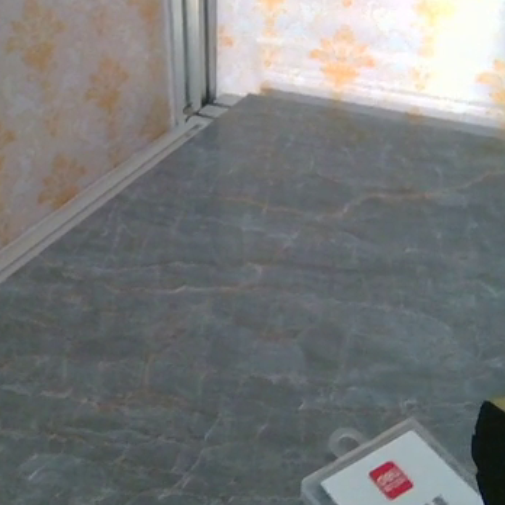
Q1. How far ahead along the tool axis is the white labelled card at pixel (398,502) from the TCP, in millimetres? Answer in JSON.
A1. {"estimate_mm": 67}

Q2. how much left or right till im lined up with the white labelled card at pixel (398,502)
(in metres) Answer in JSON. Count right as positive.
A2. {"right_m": 0.074}

